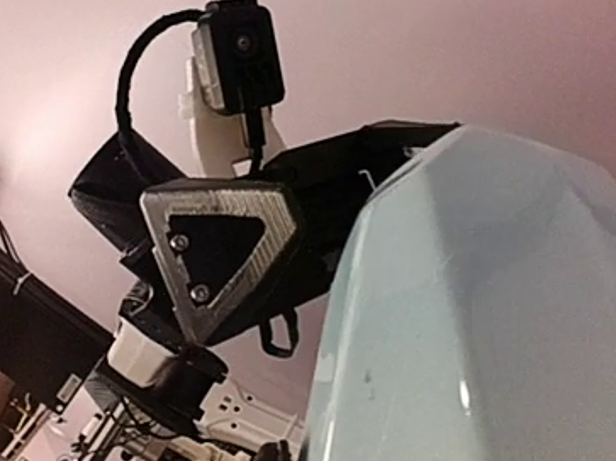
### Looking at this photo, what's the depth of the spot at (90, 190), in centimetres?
30.2 cm.

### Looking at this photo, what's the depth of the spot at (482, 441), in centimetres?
5.8 cm.

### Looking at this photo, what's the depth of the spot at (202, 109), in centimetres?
27.2 cm.

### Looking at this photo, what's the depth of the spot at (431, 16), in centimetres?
57.5 cm.

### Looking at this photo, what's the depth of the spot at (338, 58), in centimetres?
61.1 cm.

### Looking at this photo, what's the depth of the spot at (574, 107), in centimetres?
58.6 cm.

